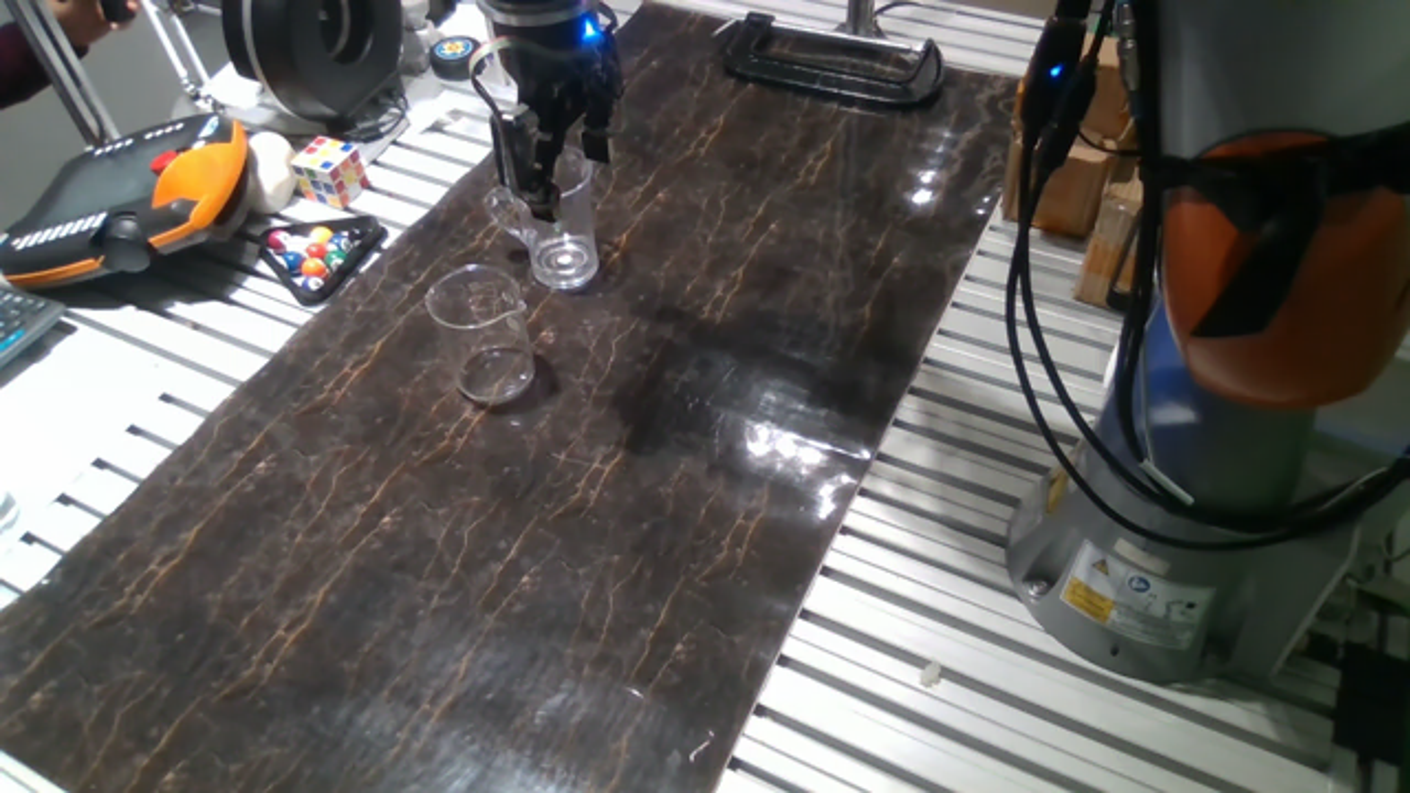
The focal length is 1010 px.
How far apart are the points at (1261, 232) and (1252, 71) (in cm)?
7.3
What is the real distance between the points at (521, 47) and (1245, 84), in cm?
46.3
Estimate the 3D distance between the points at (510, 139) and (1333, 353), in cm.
53.3
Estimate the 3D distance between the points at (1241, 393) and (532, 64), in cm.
50.2
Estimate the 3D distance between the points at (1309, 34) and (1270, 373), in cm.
15.6
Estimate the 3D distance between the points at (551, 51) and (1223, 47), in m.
0.434
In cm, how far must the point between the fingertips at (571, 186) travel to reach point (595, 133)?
5.0
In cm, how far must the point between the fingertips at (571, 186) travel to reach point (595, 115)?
6.1
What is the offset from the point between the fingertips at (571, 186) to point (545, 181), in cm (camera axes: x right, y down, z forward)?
-1.2, 1.0, -6.4
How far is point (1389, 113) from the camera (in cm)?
44.2
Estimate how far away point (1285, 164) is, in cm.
45.8
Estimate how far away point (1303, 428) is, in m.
0.507
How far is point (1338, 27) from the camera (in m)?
0.433
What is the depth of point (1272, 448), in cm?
52.7
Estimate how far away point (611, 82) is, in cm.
82.3
